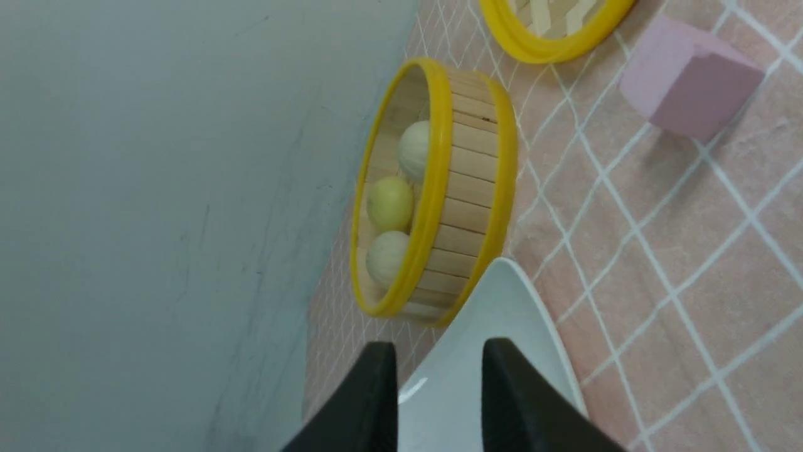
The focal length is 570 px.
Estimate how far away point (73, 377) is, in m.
1.229
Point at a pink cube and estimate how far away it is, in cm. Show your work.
Position in the image: (690, 80)
Edges: (636, 46), (735, 115)
Size in pixels = √((735 − 636)² + (115 − 46)²) = 121 px
Real size ≈ 4.9 cm
Depth = focal length × real size / size in pixels = 570 × 4.9 / 121 = 23.1 cm
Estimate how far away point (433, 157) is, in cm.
39.2
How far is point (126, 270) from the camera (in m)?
1.044
